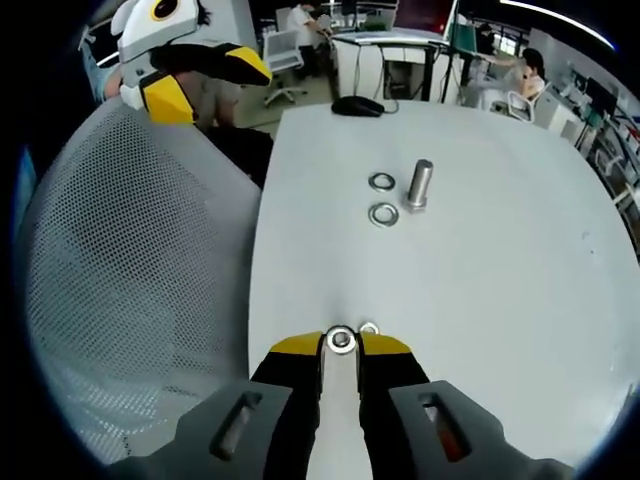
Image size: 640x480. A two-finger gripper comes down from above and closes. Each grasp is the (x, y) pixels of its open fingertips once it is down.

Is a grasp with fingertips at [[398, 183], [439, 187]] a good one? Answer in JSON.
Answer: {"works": true}

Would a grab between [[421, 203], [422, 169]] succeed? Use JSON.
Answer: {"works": true}

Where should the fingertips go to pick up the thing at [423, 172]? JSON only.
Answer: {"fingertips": [[408, 175], [431, 195]]}

